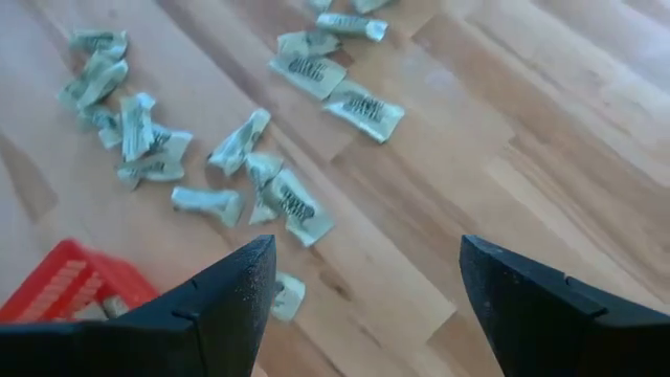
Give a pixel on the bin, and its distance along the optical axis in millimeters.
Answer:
(63, 283), 238 millimeters

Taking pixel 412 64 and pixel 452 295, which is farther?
pixel 412 64

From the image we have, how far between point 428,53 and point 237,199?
0.645 feet

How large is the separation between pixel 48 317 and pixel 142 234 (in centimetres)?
8.2

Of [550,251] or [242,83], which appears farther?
[242,83]

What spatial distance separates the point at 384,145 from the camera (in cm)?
26.9

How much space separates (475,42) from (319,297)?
23.9 cm

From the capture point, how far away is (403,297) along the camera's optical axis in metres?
0.244

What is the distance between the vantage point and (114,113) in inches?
12.11

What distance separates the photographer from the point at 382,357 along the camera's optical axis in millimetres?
237

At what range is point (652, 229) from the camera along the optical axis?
9.14 inches

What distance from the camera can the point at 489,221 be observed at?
9.74 inches

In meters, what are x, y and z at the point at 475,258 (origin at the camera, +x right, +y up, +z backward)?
(0.038, -0.019, -0.096)

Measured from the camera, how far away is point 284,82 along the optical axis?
11.51 inches

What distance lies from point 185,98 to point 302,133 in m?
0.114

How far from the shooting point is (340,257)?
0.256 metres

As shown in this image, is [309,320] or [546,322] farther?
[309,320]

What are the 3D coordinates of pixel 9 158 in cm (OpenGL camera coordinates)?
(-30.7, 2.9, -31.2)
